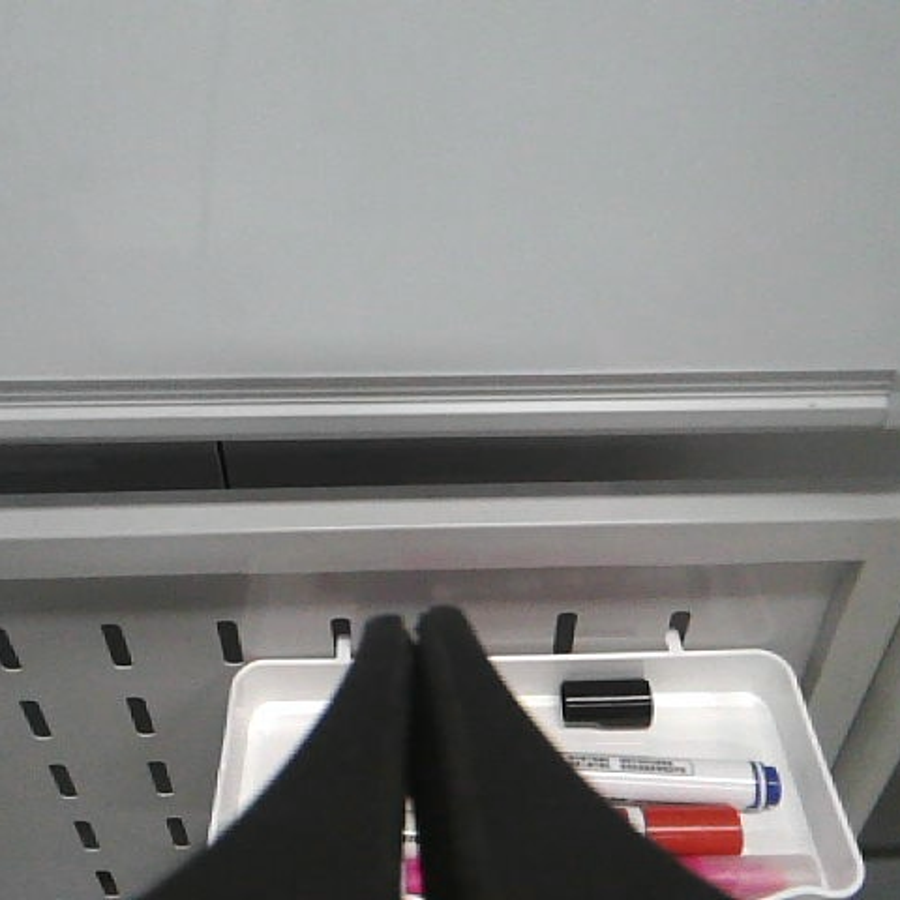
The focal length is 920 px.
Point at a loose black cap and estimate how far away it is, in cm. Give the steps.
Location: (606, 702)
Endpoints: (561, 703), (651, 703)
Size in the image = 651 − 561 = 90 px
True size ≈ 3.1 cm
Depth = focal length × true size / size in the image = 920 × 3.1 / 90 = 31.7 cm
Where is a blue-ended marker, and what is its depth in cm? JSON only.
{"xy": [668, 775], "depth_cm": 30.3}
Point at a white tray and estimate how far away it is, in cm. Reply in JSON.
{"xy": [792, 741], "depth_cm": 30.9}
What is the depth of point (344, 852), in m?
0.066
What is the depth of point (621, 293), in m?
0.237
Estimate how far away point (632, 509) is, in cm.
28.4
